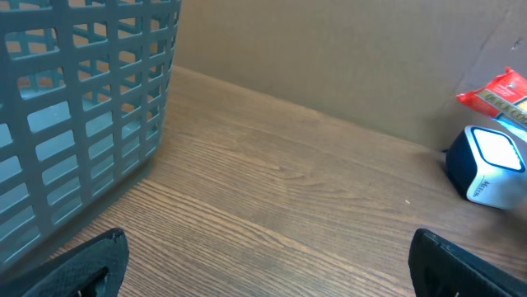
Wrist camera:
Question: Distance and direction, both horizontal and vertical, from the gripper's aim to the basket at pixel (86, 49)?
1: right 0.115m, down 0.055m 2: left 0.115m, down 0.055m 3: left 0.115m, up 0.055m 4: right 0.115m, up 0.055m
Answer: 3

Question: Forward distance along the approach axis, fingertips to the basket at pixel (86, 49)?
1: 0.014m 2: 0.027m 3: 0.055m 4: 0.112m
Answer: 4

